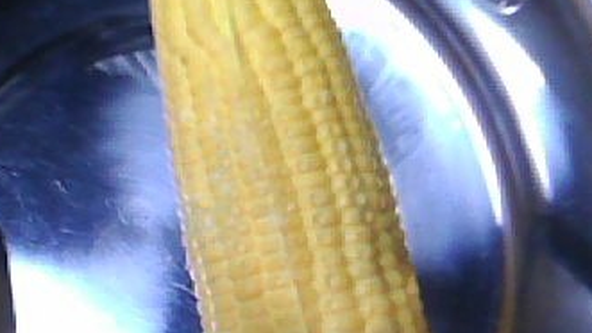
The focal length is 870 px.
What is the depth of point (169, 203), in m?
0.244
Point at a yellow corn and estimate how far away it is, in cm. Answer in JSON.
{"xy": [285, 208], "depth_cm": 18.1}
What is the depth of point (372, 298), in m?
0.175
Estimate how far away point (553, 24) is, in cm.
18.2
